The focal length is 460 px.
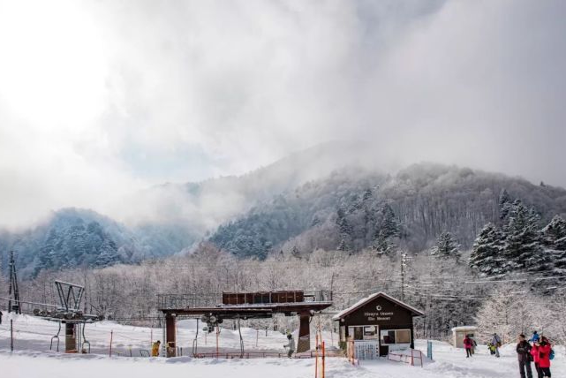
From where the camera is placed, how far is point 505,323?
59.1m

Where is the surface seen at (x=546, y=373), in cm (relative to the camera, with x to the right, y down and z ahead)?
(1065, 745, 1895)

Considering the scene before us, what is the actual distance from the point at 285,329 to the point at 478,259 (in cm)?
3504

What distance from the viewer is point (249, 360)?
87.2 ft

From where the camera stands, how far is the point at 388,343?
34462 mm

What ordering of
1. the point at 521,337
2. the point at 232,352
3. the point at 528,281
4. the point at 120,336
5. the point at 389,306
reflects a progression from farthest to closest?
the point at 528,281, the point at 120,336, the point at 232,352, the point at 389,306, the point at 521,337

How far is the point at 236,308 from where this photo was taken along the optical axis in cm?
3854

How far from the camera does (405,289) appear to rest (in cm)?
7966

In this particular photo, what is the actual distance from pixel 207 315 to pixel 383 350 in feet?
49.0

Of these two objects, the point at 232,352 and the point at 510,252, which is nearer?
the point at 232,352

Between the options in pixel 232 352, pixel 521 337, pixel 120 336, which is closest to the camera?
pixel 521 337

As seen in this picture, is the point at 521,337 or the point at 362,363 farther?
the point at 362,363

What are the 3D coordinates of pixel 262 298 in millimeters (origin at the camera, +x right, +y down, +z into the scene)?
(-1785, 9621, 40565)

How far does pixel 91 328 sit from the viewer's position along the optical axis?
6075 cm

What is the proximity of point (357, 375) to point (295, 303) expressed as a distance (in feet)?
58.6

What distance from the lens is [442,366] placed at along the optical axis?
26016mm

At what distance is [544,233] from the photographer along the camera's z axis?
75.3 m

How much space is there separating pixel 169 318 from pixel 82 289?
812cm

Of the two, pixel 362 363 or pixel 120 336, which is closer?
pixel 362 363

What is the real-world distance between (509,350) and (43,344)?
125ft

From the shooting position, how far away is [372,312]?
34.7 meters

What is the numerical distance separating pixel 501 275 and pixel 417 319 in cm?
1557

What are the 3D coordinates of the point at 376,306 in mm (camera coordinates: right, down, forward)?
(6975, 8797, 34717)
